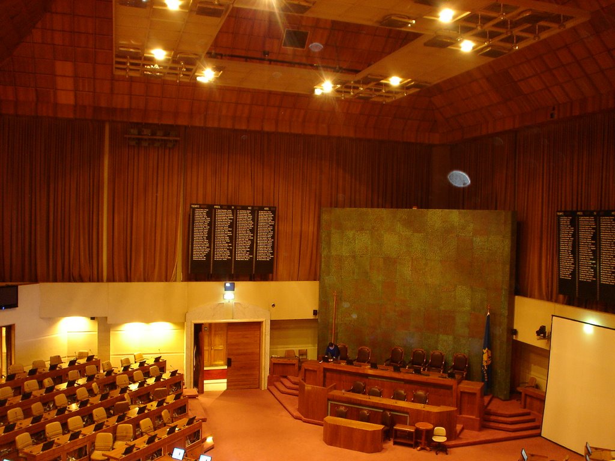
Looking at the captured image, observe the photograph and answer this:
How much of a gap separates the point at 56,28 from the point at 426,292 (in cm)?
975

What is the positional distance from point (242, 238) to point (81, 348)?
4625 mm

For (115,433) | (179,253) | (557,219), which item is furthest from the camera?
(179,253)

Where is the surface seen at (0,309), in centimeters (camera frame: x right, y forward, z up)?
(-631, 1180, -162)

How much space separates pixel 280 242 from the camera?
1482cm

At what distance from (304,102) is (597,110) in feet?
21.8

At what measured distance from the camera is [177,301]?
13.9 m

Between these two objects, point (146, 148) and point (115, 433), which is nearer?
point (115, 433)

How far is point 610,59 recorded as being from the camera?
32.5 ft

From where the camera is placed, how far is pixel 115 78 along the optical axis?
1288 centimetres

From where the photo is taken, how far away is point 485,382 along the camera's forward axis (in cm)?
1277

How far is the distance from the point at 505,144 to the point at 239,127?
256 inches

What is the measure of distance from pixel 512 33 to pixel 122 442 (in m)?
8.60

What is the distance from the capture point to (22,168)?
13039 mm

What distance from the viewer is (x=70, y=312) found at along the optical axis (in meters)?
13.0

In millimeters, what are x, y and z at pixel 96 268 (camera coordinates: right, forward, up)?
(-4962, 13547, -899)

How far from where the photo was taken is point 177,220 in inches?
555

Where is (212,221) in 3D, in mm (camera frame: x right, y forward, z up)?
(-2350, 14188, 215)

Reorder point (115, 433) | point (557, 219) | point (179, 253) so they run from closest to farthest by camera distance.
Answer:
point (115, 433)
point (557, 219)
point (179, 253)

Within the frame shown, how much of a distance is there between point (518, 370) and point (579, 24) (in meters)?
7.70

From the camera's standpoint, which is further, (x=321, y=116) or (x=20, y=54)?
(x=321, y=116)

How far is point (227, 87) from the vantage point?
44.7 feet

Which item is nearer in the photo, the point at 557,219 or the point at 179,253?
the point at 557,219
